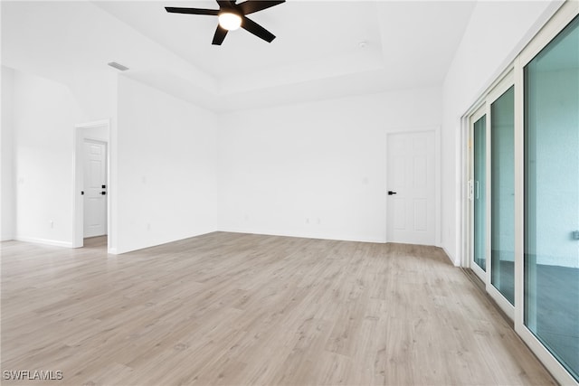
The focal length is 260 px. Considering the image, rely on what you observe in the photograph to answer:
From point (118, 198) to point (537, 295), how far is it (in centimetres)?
521

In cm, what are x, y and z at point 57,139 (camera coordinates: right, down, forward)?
(-450, -103, 512)

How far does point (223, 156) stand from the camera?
21.9 ft

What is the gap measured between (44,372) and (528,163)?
3.38m

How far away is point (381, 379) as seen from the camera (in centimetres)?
150

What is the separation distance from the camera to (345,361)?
5.44ft

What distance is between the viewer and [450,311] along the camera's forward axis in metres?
2.32

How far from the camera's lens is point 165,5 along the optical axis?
3.21 meters

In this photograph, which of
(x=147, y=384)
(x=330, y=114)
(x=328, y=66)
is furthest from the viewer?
(x=330, y=114)

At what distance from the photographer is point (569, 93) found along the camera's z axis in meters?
1.48

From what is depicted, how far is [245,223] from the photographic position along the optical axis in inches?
253

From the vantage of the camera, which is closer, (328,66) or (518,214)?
(518,214)

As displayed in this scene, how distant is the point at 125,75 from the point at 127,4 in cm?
146

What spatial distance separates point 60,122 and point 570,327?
7.31 m

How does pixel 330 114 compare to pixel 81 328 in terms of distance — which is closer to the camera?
pixel 81 328

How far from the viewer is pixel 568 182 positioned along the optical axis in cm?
151

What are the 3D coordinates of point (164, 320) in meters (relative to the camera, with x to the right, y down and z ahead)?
(-1.04, 1.05, 2.19)

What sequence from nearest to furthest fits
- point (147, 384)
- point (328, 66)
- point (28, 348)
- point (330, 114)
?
1. point (147, 384)
2. point (28, 348)
3. point (328, 66)
4. point (330, 114)

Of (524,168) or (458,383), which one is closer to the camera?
(458,383)

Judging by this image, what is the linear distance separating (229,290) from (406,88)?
15.3 feet

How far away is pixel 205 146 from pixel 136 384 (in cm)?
548

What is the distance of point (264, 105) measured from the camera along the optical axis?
6.00m

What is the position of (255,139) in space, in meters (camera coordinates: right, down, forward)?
(-0.81, -1.28, 6.33)
